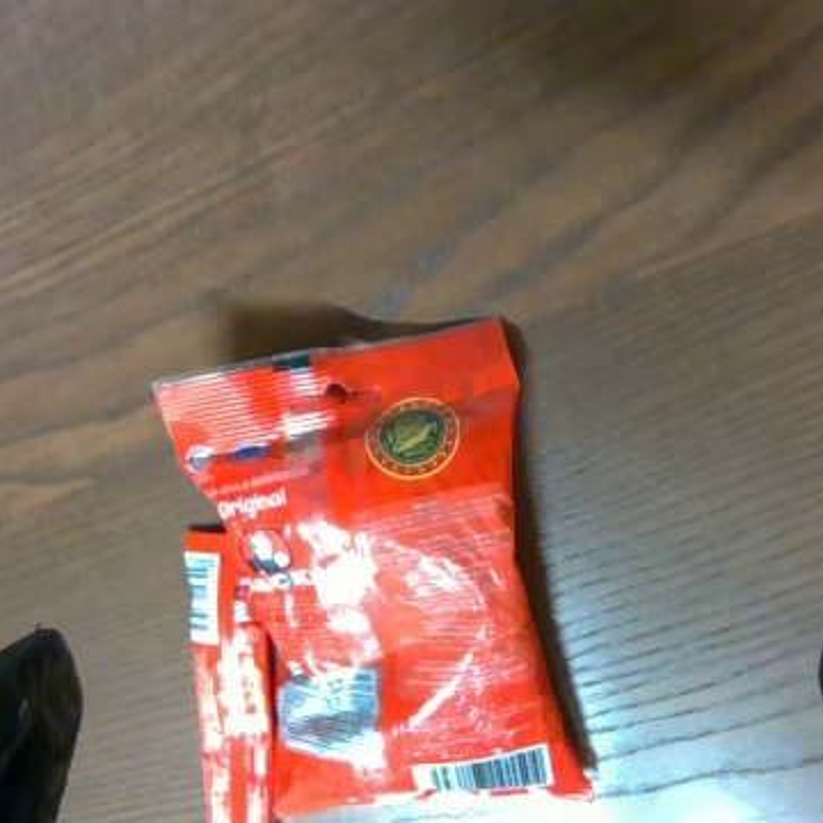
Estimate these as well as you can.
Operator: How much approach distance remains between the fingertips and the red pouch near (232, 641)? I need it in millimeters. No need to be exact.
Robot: 138 mm
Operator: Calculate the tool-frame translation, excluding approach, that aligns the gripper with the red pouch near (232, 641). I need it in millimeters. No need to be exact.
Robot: 73 mm left / 118 mm down
